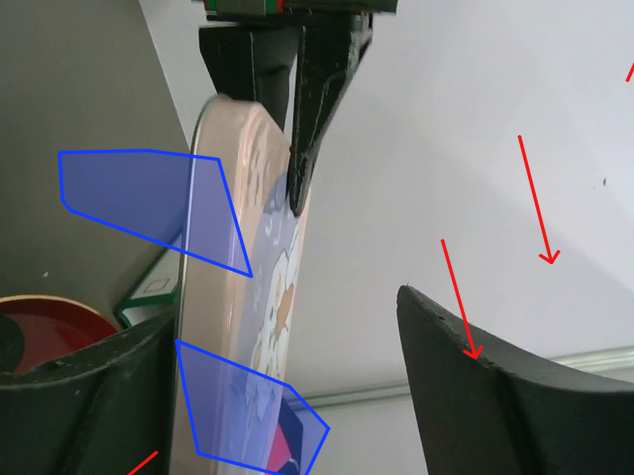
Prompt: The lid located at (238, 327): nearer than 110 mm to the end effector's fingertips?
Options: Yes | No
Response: Yes

